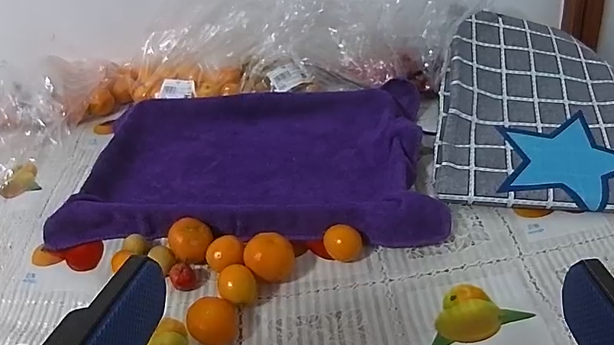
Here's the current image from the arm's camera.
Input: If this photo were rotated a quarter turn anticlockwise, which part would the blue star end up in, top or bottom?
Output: top
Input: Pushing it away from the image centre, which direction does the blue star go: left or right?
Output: right
